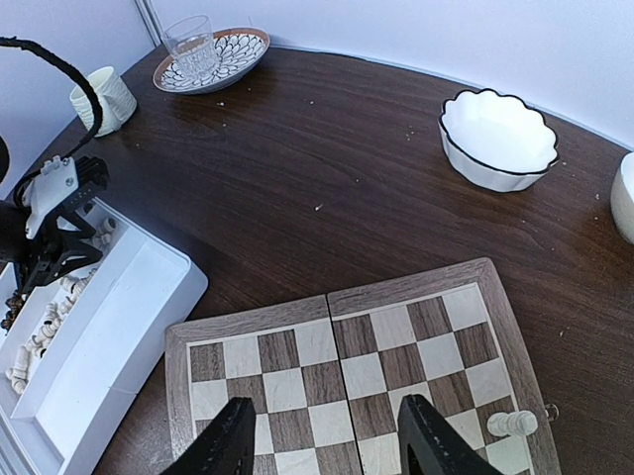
depth reading for the spot at (585,190) - 31.2 centimeters.
the spot at (413,261) z distance from camera - 29.5 centimeters.
measured depth of the spot at (321,165) - 36.9 centimeters.
sensor-to-spot at (556,413) distance - 19.6 centimeters.
depth reading for the spot at (147,285) - 30.8 centimeters.
Distance (the spot at (413,261), the spot at (585,190)) - 24.5 centimeters.
